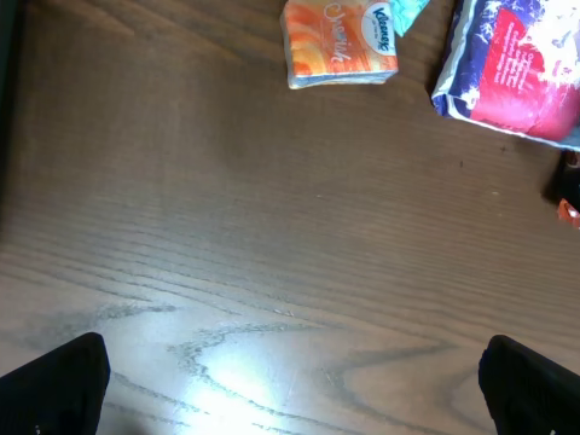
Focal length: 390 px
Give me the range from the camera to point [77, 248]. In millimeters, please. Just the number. 275
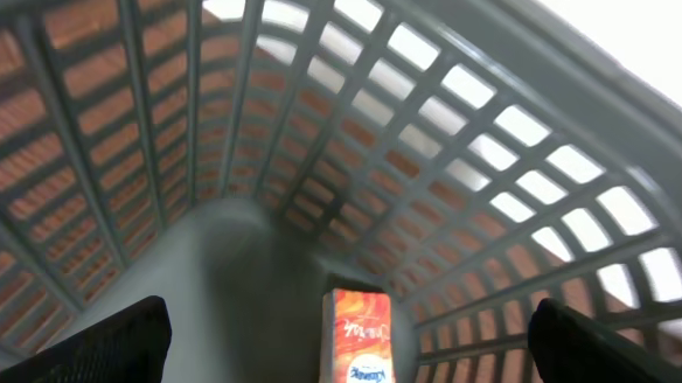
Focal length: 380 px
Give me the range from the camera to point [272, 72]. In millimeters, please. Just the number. 224
